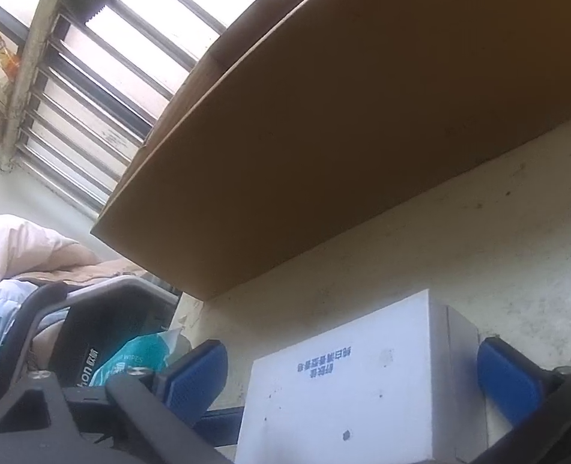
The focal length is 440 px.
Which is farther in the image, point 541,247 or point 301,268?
point 301,268

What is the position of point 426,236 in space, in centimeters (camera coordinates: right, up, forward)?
(7.5, -0.2, 23.0)

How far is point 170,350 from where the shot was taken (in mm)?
316

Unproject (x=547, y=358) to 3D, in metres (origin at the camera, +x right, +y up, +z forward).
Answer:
(0.095, -0.047, 0.139)

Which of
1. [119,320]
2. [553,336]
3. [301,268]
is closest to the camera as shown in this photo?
[553,336]

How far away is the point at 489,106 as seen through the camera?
0.645ft

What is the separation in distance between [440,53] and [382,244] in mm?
118

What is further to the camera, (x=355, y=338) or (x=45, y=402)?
(x=355, y=338)

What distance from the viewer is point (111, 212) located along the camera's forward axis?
0.335 metres

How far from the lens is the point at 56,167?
5.243 ft

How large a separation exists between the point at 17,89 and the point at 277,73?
53.91 inches

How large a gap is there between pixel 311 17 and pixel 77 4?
37.07 inches

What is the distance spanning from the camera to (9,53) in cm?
116.7

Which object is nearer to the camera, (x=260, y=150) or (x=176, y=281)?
(x=260, y=150)

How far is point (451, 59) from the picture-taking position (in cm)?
18.4

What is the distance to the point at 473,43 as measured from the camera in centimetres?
17.4

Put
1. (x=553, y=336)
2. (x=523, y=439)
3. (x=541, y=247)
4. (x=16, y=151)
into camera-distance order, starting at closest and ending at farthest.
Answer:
(x=523, y=439) → (x=553, y=336) → (x=541, y=247) → (x=16, y=151)

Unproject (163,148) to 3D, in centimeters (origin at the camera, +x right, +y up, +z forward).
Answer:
(-7.8, 5.2, 27.1)

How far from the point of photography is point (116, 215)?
0.336 m

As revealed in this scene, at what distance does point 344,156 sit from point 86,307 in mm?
577

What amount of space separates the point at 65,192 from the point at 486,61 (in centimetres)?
185.4

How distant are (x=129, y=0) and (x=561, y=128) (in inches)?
38.93

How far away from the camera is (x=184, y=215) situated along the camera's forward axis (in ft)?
1.045
